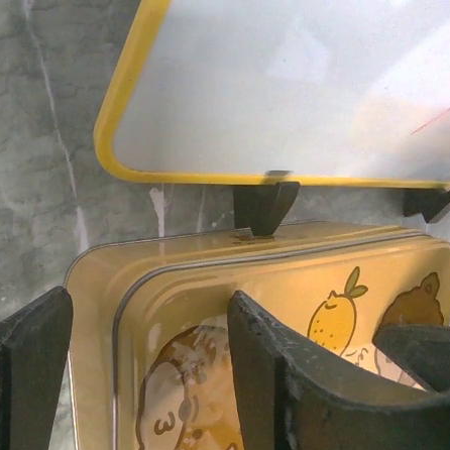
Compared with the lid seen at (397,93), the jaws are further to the left in the image.
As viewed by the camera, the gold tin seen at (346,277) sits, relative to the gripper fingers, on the right.
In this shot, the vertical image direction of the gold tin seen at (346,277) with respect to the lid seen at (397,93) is down.
